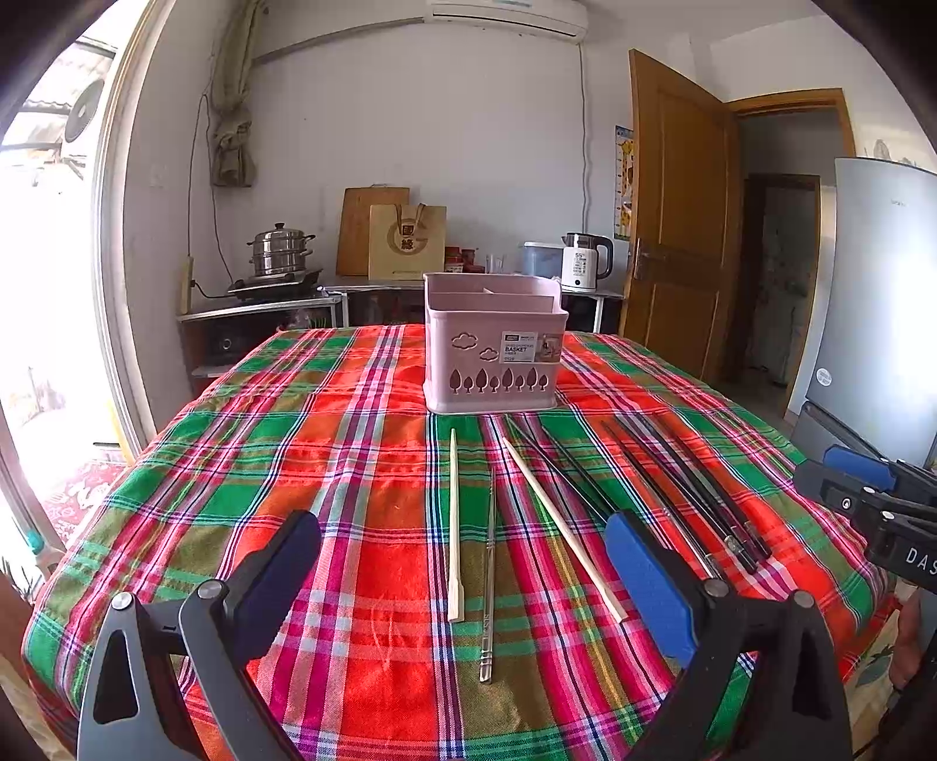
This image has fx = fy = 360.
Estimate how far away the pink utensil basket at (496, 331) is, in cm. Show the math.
True size ≈ 14.4 cm
Edge pixels: (426, 343), (562, 344)
Apparent size = √((562 − 426)² + (344 − 343)²) = 136 px
Distance = focal length × true size ÷ apparent size = 360 × 14.4 ÷ 136 = 38.1 cm
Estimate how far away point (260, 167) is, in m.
1.263
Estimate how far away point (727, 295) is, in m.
1.508
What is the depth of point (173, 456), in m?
0.267
